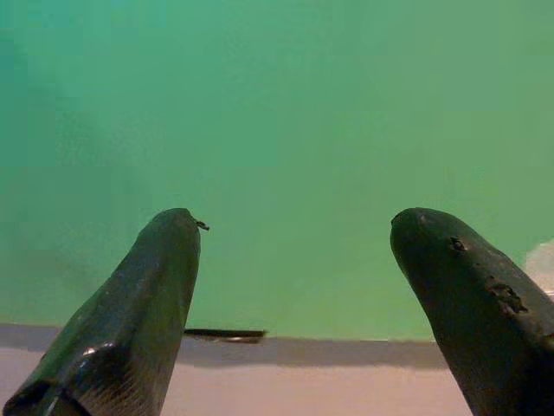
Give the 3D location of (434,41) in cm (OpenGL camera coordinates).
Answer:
(7.2, 7.5, -16.0)

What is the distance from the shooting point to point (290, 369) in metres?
0.266

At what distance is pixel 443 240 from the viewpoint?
0.077 m

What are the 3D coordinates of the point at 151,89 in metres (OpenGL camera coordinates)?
(-0.057, 0.052, -0.161)

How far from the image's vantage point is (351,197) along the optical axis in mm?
193

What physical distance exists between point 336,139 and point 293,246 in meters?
0.066

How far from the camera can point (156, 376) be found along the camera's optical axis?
0.066m

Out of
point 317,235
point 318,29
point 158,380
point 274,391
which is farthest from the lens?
point 274,391

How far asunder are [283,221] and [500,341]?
0.140 metres

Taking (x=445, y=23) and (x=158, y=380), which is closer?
(x=158, y=380)

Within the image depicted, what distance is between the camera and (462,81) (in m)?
0.169

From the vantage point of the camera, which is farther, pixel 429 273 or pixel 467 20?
pixel 467 20

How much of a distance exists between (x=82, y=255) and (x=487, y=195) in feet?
0.755

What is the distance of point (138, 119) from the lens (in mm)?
166

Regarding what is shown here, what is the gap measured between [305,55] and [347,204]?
0.264 ft

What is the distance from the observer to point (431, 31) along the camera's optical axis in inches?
6.22

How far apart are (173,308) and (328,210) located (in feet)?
0.439

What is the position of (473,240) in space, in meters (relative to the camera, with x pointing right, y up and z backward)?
(0.041, -0.008, -0.073)

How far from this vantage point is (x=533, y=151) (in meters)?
0.188

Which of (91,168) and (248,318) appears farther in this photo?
(248,318)

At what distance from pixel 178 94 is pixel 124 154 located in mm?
41

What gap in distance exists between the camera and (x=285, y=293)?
21.7 centimetres

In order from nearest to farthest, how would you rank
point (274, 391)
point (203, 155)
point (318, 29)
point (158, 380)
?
point (158, 380), point (318, 29), point (203, 155), point (274, 391)
